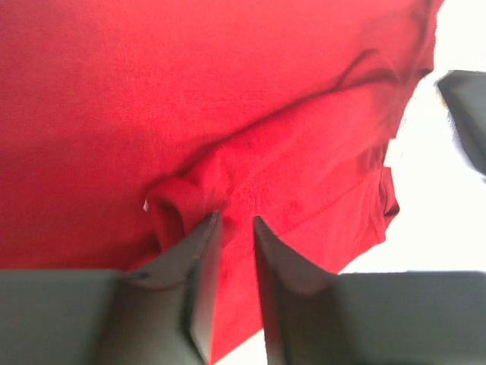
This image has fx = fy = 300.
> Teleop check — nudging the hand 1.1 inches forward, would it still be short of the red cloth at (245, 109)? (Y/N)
Y.
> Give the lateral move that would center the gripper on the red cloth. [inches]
0.2 inches to the right.
